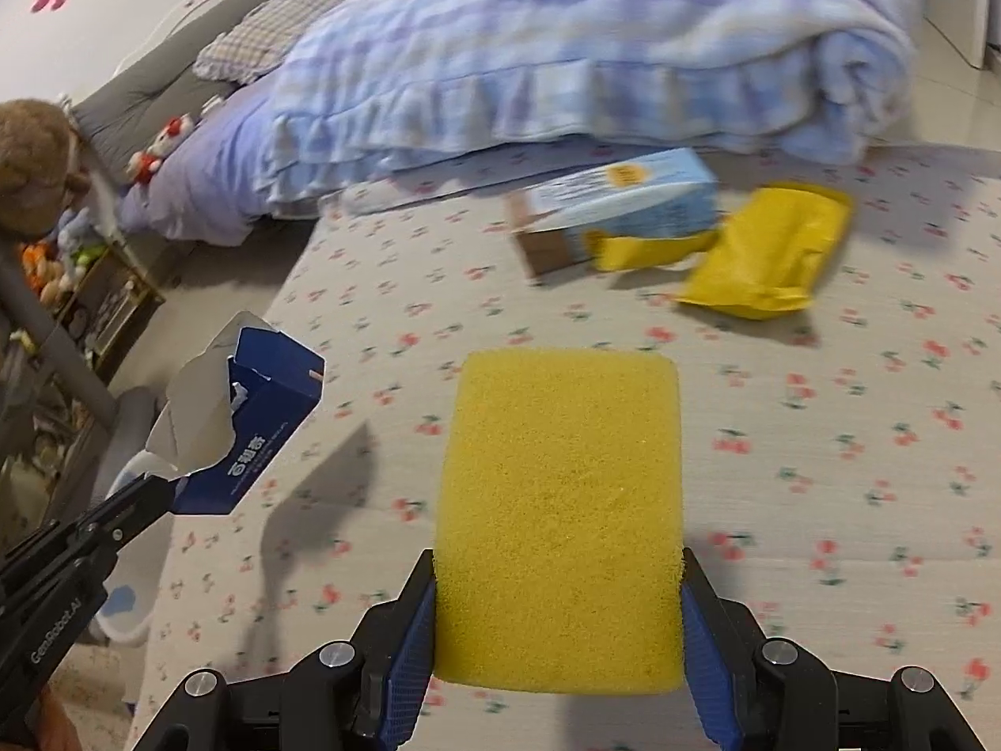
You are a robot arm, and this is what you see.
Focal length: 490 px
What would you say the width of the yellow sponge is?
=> around 5.7 cm
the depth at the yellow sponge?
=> around 10.7 cm
